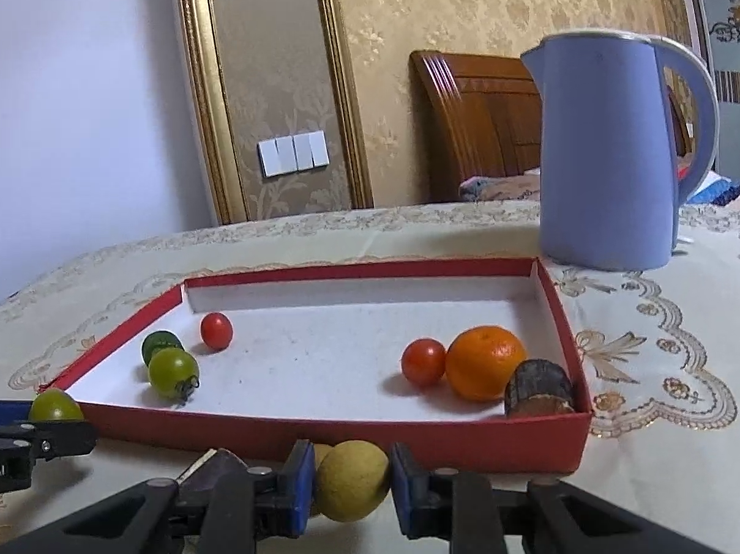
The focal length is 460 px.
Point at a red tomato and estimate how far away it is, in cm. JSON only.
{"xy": [423, 359], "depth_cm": 25.0}
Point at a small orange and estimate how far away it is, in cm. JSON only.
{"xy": [485, 356], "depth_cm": 22.6}
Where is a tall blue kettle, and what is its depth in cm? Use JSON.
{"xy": [614, 193], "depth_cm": 35.2}
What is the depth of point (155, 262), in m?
0.649
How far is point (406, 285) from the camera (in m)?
0.357
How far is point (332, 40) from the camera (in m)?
0.986
